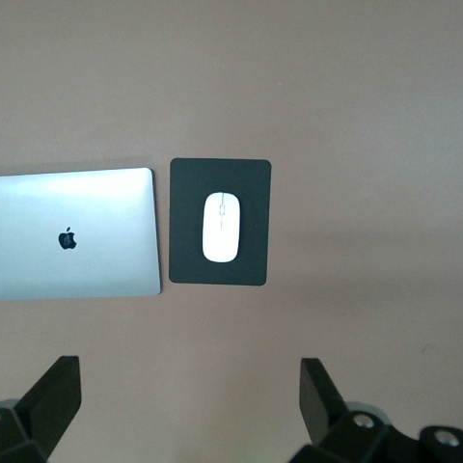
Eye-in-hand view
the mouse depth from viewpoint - 23 inches
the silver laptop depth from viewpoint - 24 inches
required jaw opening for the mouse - 2 inches
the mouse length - 4 inches
